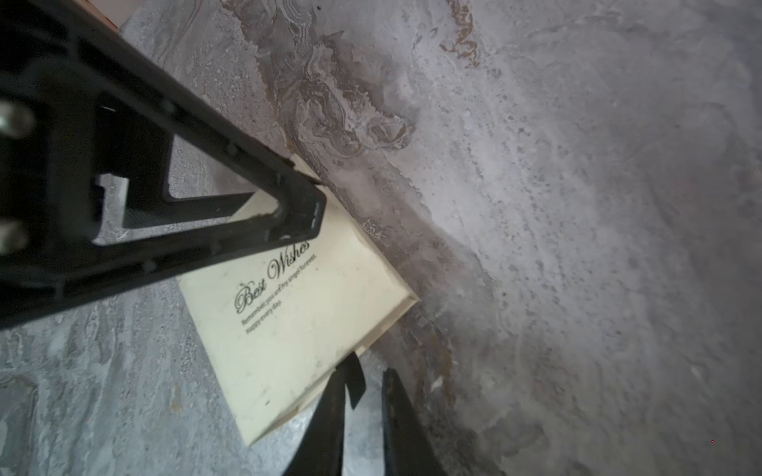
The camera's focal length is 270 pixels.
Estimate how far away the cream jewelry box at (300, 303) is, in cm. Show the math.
Real span ≈ 8.6 cm
Edges: (211, 363), (379, 251)
Span in pixels = sqrt((379 - 211)^2 + (363 - 251)^2) = 202 px
Depth = focal length * real span / span in pixels = 270 * 8.6 / 202 = 11.5 cm
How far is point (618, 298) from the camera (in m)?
0.103
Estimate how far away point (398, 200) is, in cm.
13.9
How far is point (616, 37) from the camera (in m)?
0.129
